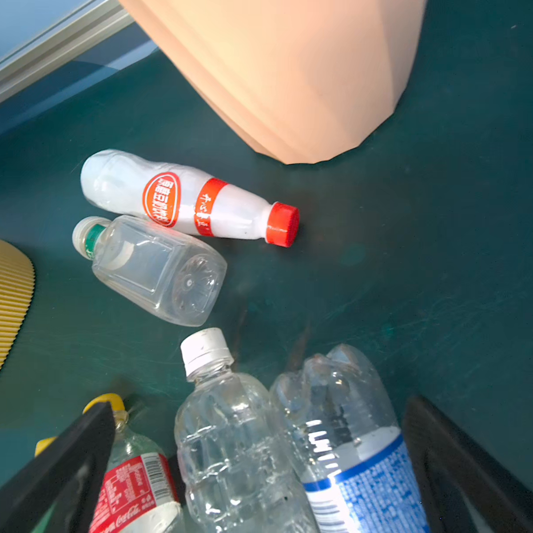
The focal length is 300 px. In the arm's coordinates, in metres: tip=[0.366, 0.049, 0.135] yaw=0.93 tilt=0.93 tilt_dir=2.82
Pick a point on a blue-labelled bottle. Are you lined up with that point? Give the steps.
Blue-labelled bottle: pixel (352, 443)
Going straight down, the gripper lands at: (298, 401)
Error right in the picture ≈ 0.024 m
Error up in the picture ≈ -0.017 m
Picture right, in the arm's axes = (cos(yaw), sin(yaw)) = (cos(0.93), sin(0.93)) = (0.598, 0.802)
Picture up, in the arm's axes = (-sin(yaw), cos(yaw)) = (-0.802, 0.598)
Move = error right × picture right + error up × picture up = 0.024 × (0.598, 0.802) + (-0.017) × (-0.802, 0.598) = (0.028, 0.009) m
Target = tip + move = (0.366, 0.049) + (0.028, 0.009) = (0.394, 0.058) m
Length of the move = √(0.028² + 0.009²) = 0.029 m
Lined up (within 0.02 m)? 0.029 ≥ 0.02, so no
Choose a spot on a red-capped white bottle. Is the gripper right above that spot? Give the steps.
Red-capped white bottle: pixel (186, 199)
Going straight down, the gripper lands at: (298, 401)
Error right in the picture ≈ -0.083 m
Error up in the picture ≈ 0.133 m
Picture right, in the arm's axes = (cos(yaw), sin(yaw)) = (cos(0.93), sin(0.93)) = (0.598, 0.802)
Picture up, in the arm's axes = (-sin(yaw), cos(yaw)) = (-0.802, 0.598)
Move = error right × picture right + error up × picture up = -0.083 × (0.598, 0.802) + 0.133 × (-0.802, 0.598) = (-0.156, 0.013) m
Target = tip + move = (0.366, 0.049) + (-0.156, 0.013) = (0.210, 0.062) m
Length of the move = √((-0.156)² + 0.013²) = 0.157 m
Lined up (within 0.02 m)? 0.157 ≥ 0.02, so no
